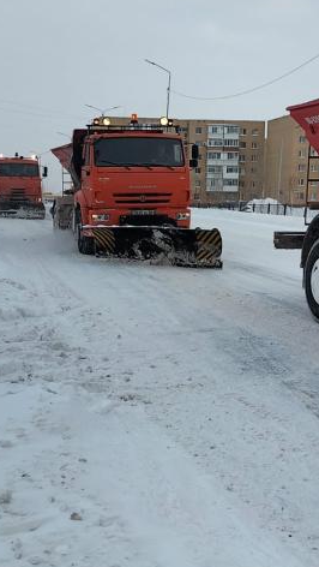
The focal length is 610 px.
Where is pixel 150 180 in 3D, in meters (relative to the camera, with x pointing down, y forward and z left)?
(-1.97, 11.77, 0.18)

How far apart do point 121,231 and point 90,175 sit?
54.3 inches

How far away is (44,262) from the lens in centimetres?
1147

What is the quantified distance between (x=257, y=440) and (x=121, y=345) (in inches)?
86.4

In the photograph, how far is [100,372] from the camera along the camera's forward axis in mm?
4672

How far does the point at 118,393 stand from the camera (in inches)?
167

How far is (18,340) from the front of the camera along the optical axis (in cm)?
535

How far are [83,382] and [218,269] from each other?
7.06 m

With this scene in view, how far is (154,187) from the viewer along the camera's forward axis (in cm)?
1176

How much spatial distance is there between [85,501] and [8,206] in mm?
25703

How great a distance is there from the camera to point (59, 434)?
3.42m

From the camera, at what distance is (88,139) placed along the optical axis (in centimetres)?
1246

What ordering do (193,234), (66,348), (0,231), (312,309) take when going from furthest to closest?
1. (0,231)
2. (193,234)
3. (312,309)
4. (66,348)

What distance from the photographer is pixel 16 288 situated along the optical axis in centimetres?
759

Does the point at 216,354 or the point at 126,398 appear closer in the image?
the point at 126,398

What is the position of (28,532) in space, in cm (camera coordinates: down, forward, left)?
(102, 243, 54)

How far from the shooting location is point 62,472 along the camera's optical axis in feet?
9.71

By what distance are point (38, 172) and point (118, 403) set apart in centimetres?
2511

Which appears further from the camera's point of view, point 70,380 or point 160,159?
point 160,159

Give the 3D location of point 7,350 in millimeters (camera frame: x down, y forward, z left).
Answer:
(555, 4995, 1266)

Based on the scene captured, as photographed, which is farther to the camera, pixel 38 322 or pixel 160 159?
pixel 160 159

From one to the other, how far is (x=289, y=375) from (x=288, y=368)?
0.68ft

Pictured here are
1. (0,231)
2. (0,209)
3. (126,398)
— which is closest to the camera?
(126,398)
